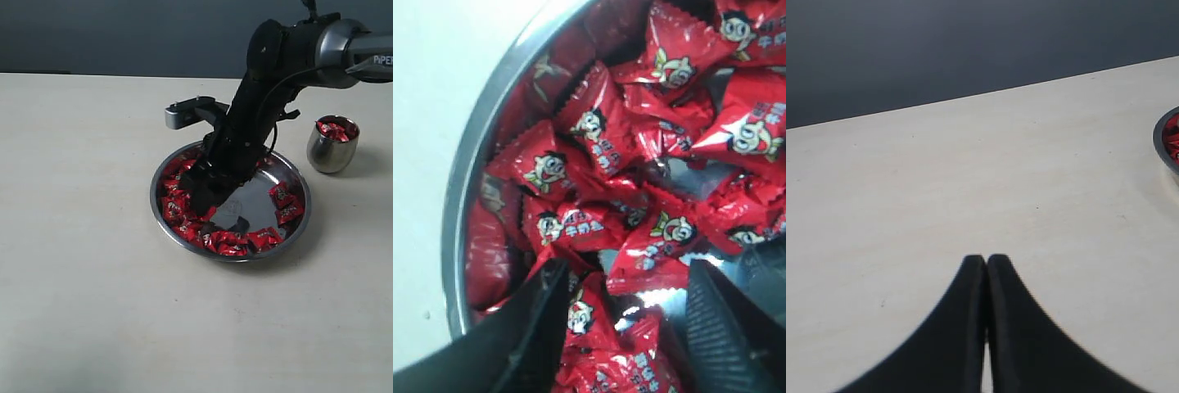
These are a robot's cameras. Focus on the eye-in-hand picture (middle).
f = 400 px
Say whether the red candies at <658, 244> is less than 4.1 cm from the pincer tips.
Yes
